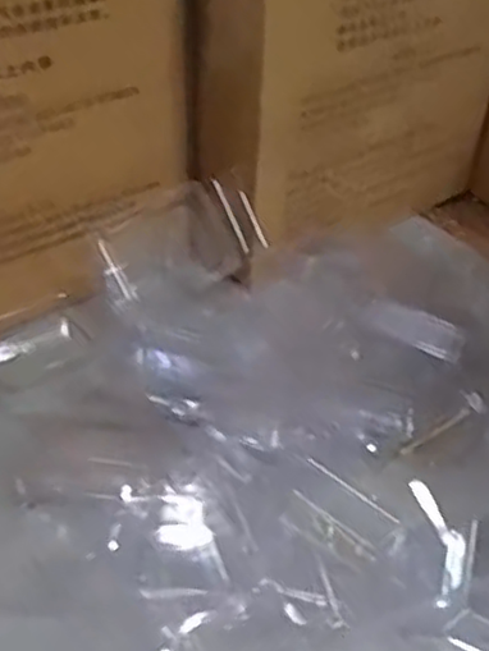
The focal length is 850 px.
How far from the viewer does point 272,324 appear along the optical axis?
23.75 inches

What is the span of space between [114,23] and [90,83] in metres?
0.042

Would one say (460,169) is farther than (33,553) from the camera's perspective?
Yes

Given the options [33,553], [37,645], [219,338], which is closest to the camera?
[37,645]

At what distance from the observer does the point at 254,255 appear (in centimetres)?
64.2

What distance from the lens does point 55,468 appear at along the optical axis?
20.26 inches

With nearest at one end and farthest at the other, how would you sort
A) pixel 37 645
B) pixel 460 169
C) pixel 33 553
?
1. pixel 37 645
2. pixel 33 553
3. pixel 460 169

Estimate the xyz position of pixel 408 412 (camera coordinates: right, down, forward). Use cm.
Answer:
(10.6, 5.6, 54.5)

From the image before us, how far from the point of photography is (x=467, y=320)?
59.3cm

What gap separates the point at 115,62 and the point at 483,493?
1.190 ft

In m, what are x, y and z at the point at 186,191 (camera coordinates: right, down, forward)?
(-0.044, -0.103, 0.646)

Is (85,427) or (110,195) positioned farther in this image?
(110,195)

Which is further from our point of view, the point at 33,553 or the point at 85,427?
the point at 85,427

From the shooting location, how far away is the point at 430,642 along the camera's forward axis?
1.416ft

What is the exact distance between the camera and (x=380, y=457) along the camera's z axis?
52.4 centimetres

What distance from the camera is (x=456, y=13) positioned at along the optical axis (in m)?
0.654

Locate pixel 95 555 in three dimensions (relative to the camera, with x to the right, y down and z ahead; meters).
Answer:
(-0.080, 0.124, 0.472)

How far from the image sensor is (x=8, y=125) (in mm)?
542

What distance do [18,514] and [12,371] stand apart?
130mm

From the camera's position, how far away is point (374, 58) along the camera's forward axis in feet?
2.052

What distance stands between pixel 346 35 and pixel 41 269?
10.80 inches

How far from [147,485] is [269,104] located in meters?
0.265

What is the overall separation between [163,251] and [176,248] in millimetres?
11
